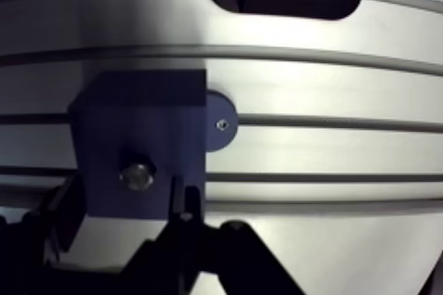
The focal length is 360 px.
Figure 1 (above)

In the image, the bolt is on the left.
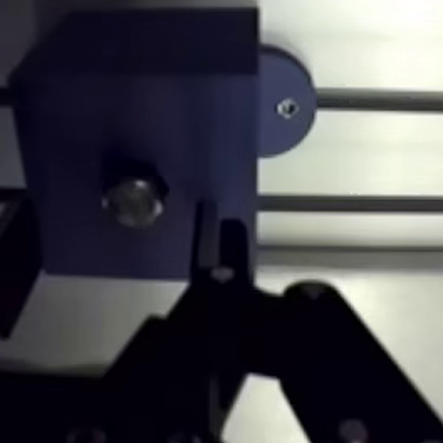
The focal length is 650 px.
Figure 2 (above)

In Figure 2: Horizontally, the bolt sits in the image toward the left.
